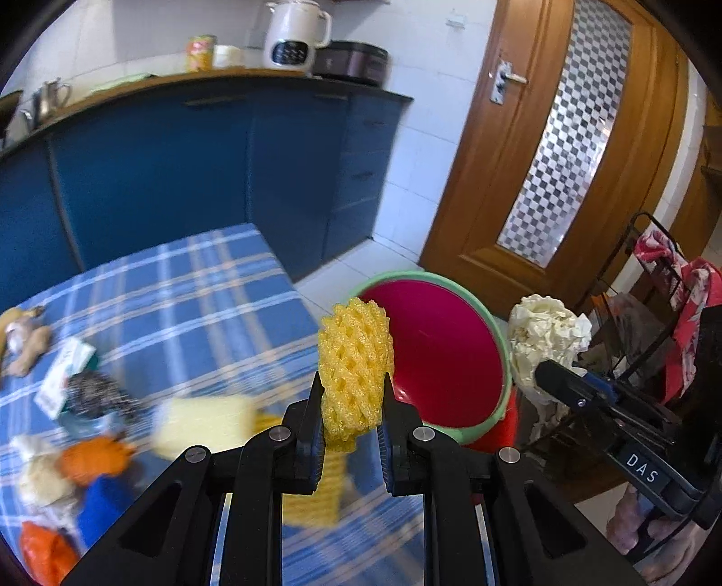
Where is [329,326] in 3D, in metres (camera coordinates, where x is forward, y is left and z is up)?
(0.109, 0.010, -0.007)

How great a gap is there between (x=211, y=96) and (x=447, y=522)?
0.691 meters

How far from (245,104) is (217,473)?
704 mm

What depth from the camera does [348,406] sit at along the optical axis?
85 mm

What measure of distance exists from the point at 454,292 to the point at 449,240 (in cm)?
80.0

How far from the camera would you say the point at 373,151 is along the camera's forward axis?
1.030 meters

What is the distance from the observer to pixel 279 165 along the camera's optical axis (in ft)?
2.282

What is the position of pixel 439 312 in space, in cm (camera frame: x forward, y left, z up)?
(42.7, -13.4, -0.7)

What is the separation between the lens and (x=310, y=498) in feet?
0.487

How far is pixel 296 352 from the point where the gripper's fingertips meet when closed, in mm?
137

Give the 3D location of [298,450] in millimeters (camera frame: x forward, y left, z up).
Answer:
(72, 17, -42)

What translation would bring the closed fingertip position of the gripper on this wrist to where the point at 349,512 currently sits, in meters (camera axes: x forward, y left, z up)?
(0.031, 0.003, -0.113)

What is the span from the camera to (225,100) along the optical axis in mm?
436

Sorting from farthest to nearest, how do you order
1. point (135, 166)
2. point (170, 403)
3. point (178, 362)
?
point (135, 166), point (178, 362), point (170, 403)

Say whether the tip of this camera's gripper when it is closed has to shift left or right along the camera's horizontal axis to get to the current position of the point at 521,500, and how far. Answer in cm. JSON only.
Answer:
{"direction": "right", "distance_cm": 4.1}

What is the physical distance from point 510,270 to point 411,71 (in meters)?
0.976

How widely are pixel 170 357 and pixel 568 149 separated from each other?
1.217 metres

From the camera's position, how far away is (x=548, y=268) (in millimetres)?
957

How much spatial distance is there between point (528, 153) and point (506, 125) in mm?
131

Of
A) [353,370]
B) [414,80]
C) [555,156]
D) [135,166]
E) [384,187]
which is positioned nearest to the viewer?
[353,370]

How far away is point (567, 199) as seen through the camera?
77.3 cm

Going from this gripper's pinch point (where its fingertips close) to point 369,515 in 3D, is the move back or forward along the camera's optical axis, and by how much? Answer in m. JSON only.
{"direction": "forward", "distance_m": 0.032}

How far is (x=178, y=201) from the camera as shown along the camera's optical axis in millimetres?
501

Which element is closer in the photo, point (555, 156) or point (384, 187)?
point (555, 156)

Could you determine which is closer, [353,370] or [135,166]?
[353,370]

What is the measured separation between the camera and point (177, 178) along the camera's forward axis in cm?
46.6

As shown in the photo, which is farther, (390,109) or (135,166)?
(390,109)
